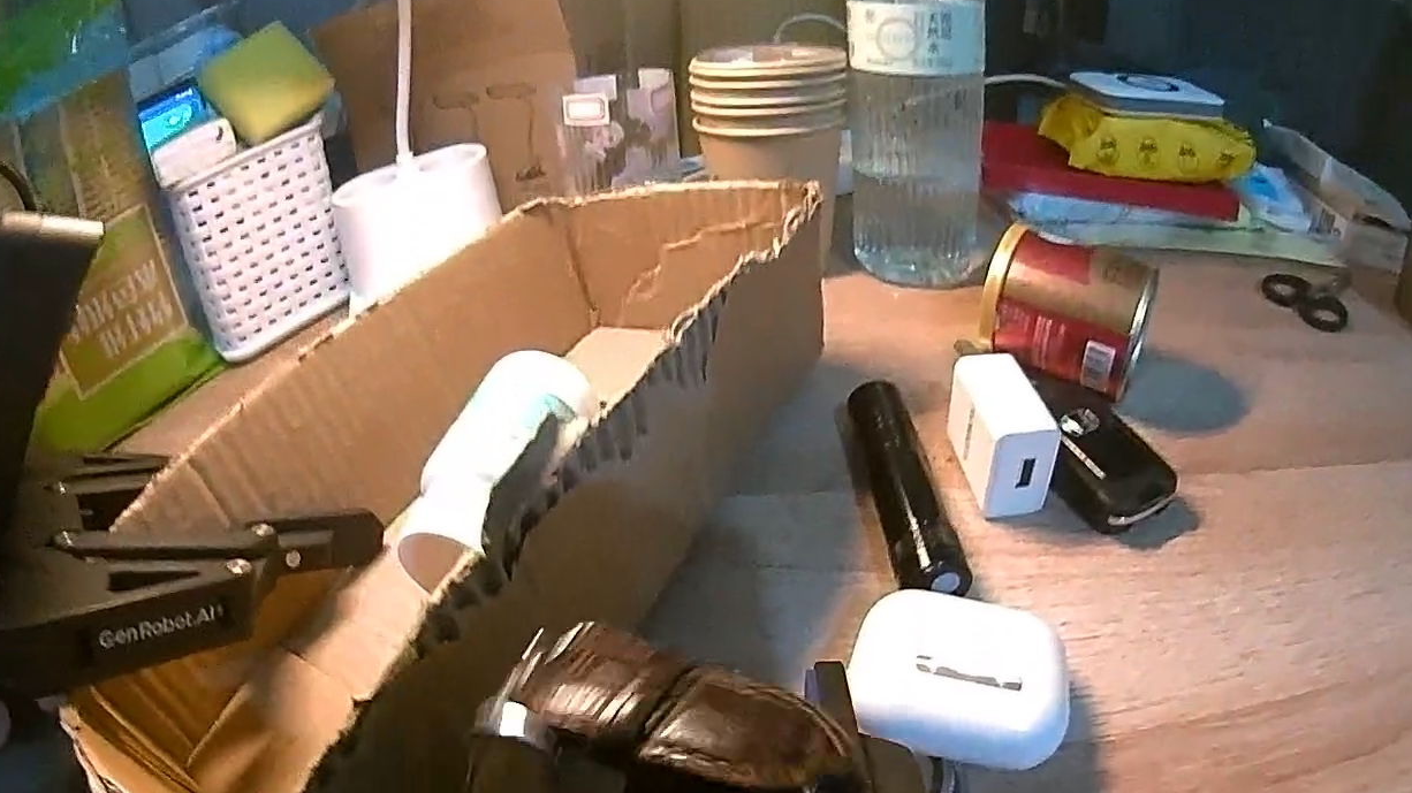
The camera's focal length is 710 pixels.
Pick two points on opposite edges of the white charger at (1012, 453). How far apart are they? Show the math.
Physical size ≈ 5.5 cm
Edges: (969, 354), (1037, 511)
Apparent size = sqrt((1037 - 969)^2 + (511 - 354)^2) = 171 px
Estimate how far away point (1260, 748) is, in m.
0.15
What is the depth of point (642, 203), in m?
0.26
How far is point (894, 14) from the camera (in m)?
0.24
